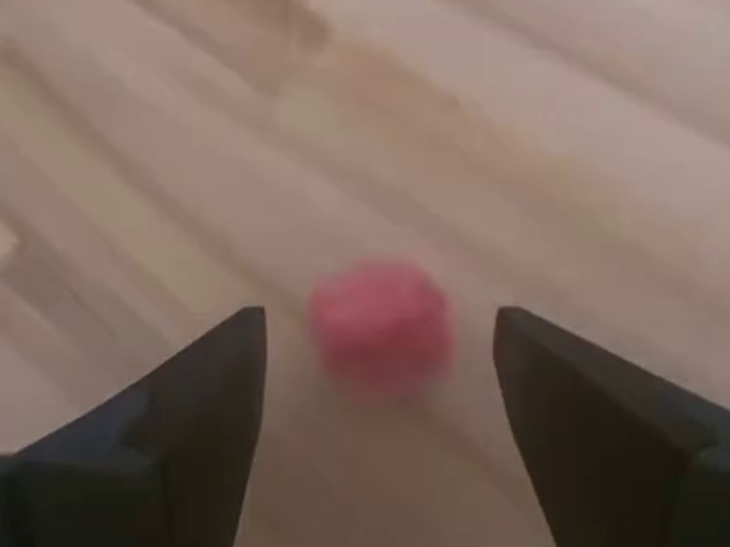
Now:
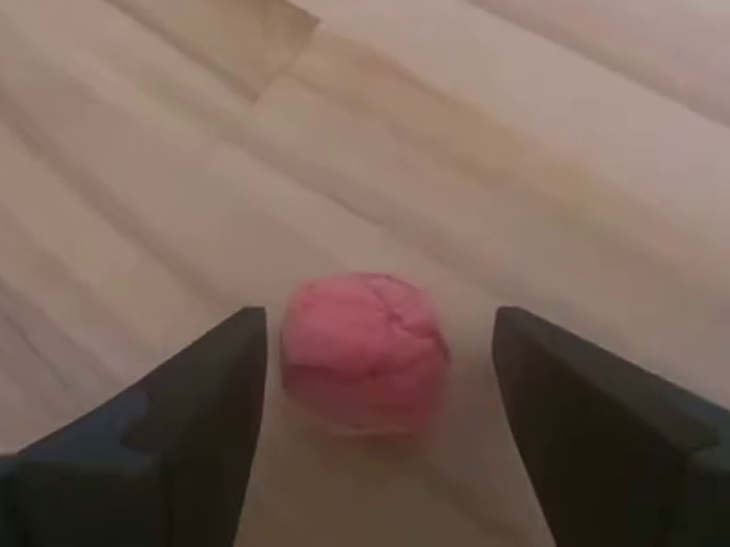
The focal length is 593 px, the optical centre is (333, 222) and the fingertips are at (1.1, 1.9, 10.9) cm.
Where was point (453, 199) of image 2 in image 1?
[461, 195]
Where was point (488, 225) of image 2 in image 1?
[493, 219]
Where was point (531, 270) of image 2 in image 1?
[531, 261]
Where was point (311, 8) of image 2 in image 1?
[326, 14]
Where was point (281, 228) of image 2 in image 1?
[308, 216]
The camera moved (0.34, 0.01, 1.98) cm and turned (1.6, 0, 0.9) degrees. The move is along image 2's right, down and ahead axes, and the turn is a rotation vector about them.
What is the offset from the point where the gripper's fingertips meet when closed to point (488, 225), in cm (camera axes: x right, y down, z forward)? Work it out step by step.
In image 1: (493, 219)
Lens distortion: small
With the camera's turn undone = (493, 219) rotated by (-1.6, 0, -0.9) degrees = (493, 233)
Shift in y = 233 - 225 = 8 px, too small to triangulate
Depth by eye ≈ 12.1 cm
Right of the camera = (x - centre x) · depth / focal length = (488 - 333) · 12.1 / 593 = 3.2 cm
Down from the camera = (y - centre y) · depth / focal length = (225 - 222) · 12.1 / 593 = 0.1 cm
From the fingertips = (right, down, depth) - fingertips = (3.2, 0.1, 12.1) - (1.1, 1.9, 10.9) = (2.1, -1.8, 1.2) cm
Would the fingertips close on that exact spot? no
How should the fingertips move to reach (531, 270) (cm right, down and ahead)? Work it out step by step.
In image 1: (531, 261)
Lens distortion: small
With the camera's turn undone = (531, 261) rotated by (-1.6, 0, -0.9) degrees = (532, 275)
Shift in y = 275 - 270 = 5 px, too small to triangulate
Depth by eye ≈ 11.7 cm
Right of the camera = (x - centre x) · depth / focal length = (531 - 333) · 11.7 / 593 = 3.9 cm
Down from the camera = (y - centre y) · depth / focal length = (270 - 222) · 11.7 / 593 = 0.9 cm
From the fingertips = (right, down, depth) - fingertips = (3.9, 0.9, 11.7) - (1.1, 1.9, 10.9) = (2.8, -1.0, 0.8) cm
Would the fingertips close on that exact spot? maybe
